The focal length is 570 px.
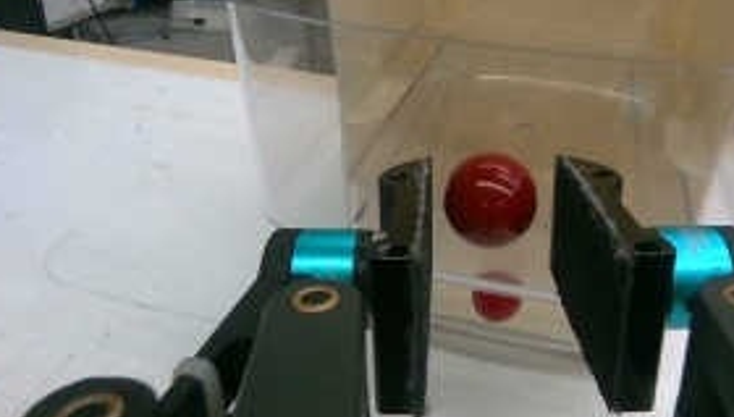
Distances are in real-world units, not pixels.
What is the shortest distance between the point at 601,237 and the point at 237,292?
0.222m

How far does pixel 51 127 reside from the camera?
42.1 centimetres

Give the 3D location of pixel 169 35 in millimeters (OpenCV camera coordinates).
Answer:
(-810, -720, 2442)

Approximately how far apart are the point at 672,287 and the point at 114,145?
388 mm

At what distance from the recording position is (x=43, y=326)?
0.880 ft

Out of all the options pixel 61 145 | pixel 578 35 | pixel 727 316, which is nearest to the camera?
pixel 727 316

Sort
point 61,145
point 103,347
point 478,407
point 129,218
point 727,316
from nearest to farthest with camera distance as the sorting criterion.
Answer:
1. point 727,316
2. point 478,407
3. point 103,347
4. point 129,218
5. point 61,145

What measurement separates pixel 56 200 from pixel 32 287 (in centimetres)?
7.4

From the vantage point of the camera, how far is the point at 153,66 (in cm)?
53.0

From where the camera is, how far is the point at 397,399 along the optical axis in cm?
8.3

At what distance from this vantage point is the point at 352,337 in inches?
2.40

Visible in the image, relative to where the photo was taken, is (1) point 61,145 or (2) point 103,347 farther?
(1) point 61,145

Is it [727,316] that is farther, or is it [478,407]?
[478,407]

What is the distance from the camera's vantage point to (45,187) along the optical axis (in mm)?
358

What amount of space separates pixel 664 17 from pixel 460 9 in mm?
107

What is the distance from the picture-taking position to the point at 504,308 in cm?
18.8

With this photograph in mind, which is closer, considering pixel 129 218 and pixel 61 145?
pixel 129 218

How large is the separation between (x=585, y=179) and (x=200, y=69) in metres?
0.476

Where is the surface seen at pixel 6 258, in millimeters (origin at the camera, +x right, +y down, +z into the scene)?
(-179, 24, 308)

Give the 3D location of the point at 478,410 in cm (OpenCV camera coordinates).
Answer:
(4.3, 7.8, 21.9)

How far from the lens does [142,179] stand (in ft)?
1.182

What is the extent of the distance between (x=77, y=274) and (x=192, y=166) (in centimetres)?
10.0

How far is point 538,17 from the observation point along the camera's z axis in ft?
0.974
